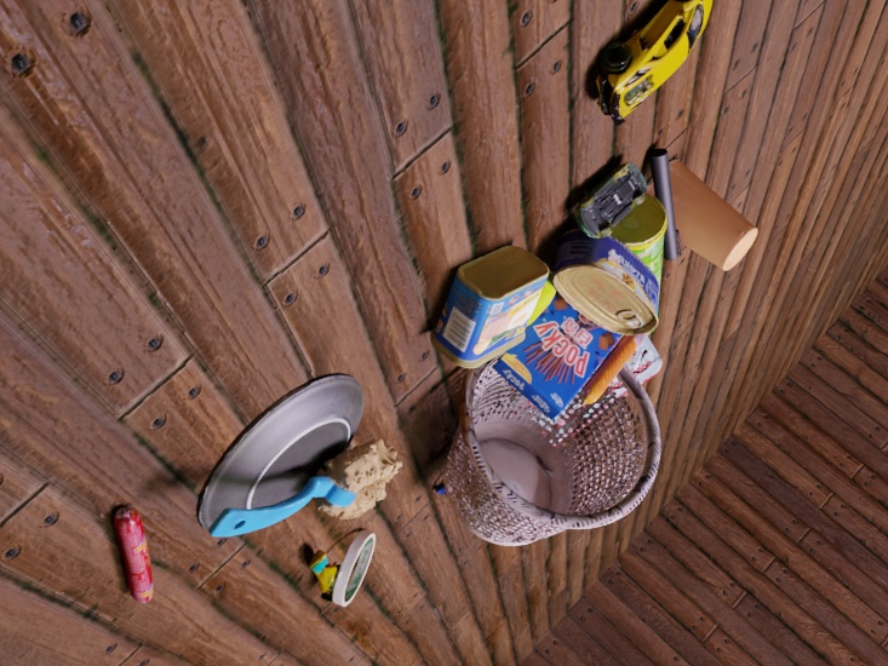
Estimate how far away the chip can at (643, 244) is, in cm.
124.3
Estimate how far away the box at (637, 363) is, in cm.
137.1
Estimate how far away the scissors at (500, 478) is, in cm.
136.1
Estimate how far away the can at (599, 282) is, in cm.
115.0
